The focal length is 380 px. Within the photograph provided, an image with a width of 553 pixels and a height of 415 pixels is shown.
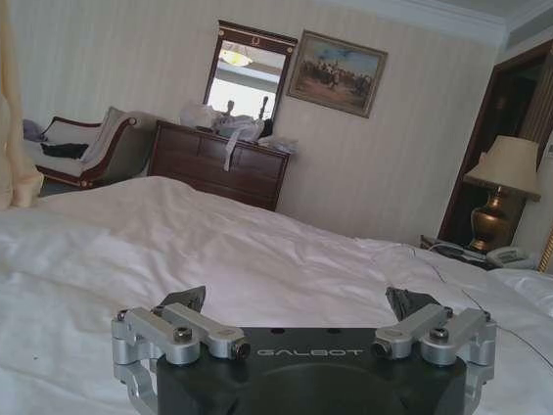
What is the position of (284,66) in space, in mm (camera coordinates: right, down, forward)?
(73, -1318, 3555)

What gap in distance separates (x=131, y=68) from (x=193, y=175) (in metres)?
1.351

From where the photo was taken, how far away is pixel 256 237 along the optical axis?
1286mm

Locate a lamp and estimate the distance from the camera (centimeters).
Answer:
(501, 188), 227.5 centimeters

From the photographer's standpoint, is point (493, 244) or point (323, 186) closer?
point (493, 244)

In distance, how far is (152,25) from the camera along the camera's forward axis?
3.641 meters

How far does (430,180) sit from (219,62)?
2287mm

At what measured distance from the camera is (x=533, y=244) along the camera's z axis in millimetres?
2241

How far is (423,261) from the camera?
1.360m

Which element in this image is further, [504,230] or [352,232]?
[352,232]

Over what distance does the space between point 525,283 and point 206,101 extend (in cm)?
298.6

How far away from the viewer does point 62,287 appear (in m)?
0.627

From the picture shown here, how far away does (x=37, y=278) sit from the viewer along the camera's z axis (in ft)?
2.089

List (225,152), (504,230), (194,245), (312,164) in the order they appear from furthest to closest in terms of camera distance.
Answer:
(312,164), (225,152), (504,230), (194,245)

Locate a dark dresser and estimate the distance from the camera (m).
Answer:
[219,168], 3.280 m

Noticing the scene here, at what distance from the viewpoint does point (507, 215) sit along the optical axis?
234.5 centimetres

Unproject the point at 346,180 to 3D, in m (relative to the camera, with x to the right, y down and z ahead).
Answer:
(0.681, -0.260, 3.704)

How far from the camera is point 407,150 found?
3.618 m

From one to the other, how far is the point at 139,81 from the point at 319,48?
69.48 inches
